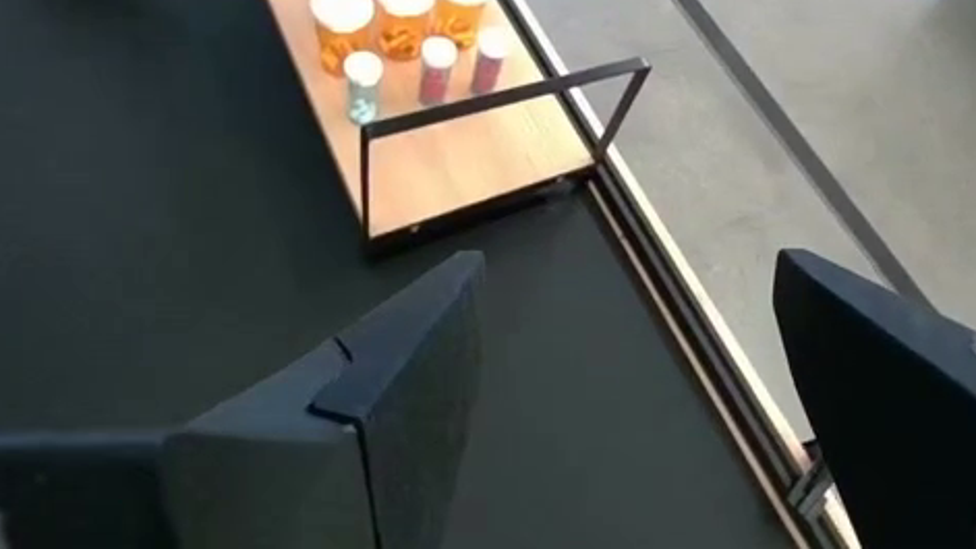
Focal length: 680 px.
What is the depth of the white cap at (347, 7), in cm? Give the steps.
Real size ≈ 4.3 cm
Opposite edges: (311, 7), (371, 7)
Size in the image = 371 - 311 = 60 px
Depth = focal length · real size / size in the image = 680 · 4.3 / 60 = 48.7 cm
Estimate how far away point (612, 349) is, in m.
0.543
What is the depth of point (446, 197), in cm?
52.6
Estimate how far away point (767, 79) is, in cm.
210.6
